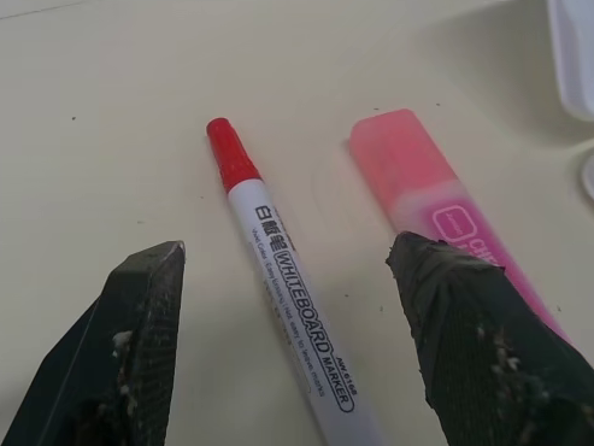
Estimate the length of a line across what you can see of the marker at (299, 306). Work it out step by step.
Actual size ≈ 1.1 cm
Endpoints: (277, 316), (316, 299)
Size in the image = sqrt((316 - 277)^2 + (316 - 299)^2) = 43 px
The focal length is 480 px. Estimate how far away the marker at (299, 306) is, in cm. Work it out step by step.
Depth = focal length * actual size / size in the image = 480 * 1.1 / 43 = 12.3 cm
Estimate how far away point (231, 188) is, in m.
0.16
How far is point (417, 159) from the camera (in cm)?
15.1
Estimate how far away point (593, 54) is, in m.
0.17
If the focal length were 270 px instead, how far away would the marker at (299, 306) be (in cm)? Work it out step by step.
Depth = focal length * actual size / size in the image = 270 * 1.1 / 43 = 6.9 cm
